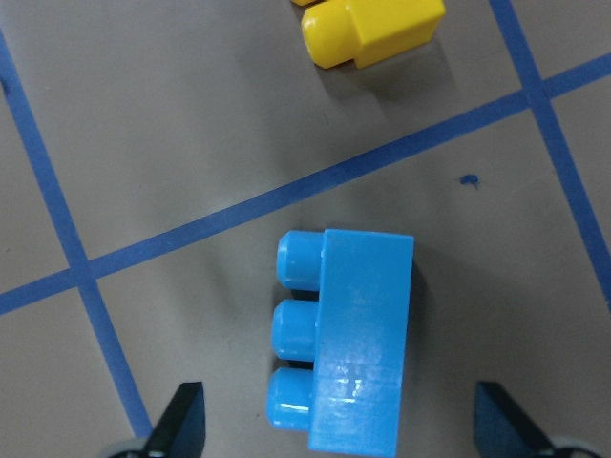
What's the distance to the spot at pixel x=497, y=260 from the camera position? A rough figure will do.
0.22 meters
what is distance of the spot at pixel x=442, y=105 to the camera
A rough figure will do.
0.22 meters
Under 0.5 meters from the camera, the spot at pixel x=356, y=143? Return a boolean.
True
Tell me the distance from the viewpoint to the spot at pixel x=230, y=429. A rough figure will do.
0.22 meters
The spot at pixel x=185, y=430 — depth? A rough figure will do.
0.12 meters
